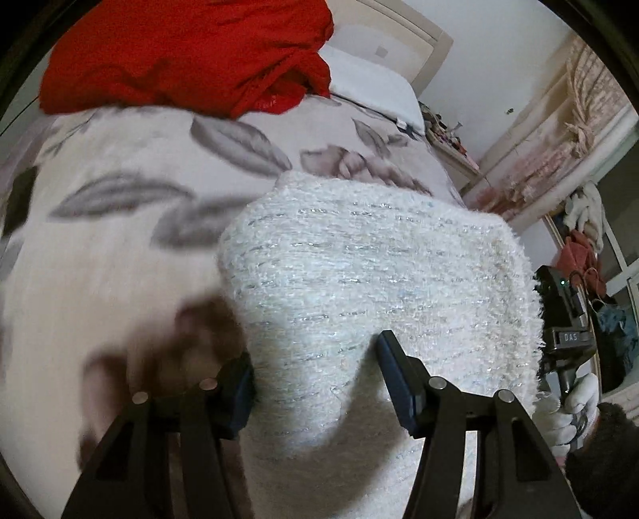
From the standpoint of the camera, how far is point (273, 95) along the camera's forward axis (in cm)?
48.4

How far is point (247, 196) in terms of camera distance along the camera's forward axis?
0.340 metres

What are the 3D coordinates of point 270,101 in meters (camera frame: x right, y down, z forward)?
(-0.125, -0.414, 0.478)

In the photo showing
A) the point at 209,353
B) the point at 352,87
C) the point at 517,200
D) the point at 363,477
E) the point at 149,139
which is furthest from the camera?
the point at 517,200

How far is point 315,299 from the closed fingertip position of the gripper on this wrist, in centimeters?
3.3

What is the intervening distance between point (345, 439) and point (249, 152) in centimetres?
43.9

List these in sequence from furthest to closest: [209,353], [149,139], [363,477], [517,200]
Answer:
1. [517,200]
2. [149,139]
3. [209,353]
4. [363,477]

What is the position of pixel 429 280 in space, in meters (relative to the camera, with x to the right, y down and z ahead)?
(0.062, 0.004, 0.134)

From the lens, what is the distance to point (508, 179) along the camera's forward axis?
107.3 centimetres

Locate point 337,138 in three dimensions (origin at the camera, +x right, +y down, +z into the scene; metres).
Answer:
(0.035, -0.333, 0.543)

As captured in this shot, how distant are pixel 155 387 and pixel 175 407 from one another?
162 millimetres

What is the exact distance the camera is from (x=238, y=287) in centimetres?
10.2

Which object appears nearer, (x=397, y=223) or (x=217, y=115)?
(x=397, y=223)

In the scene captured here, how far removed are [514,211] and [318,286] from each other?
1.526 m

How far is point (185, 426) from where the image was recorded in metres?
0.053

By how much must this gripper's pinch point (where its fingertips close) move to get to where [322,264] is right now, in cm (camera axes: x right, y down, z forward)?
(0.0, -3.9, -1.8)

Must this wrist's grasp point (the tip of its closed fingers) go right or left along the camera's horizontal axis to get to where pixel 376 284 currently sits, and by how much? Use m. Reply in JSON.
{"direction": "right", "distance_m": 0.027}

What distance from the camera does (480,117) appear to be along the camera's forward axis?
3.915ft

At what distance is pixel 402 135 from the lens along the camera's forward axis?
0.789 meters

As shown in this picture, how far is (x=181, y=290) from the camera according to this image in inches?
9.18

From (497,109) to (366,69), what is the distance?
114.1 cm

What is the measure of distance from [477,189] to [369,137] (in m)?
1.142

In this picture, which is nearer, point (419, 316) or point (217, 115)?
point (419, 316)

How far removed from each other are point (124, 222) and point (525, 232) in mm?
1754

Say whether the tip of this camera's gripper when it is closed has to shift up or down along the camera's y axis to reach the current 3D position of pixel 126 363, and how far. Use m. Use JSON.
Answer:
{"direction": "down", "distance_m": 0.052}

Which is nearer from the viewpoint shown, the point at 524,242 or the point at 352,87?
the point at 352,87

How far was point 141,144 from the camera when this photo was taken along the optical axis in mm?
286
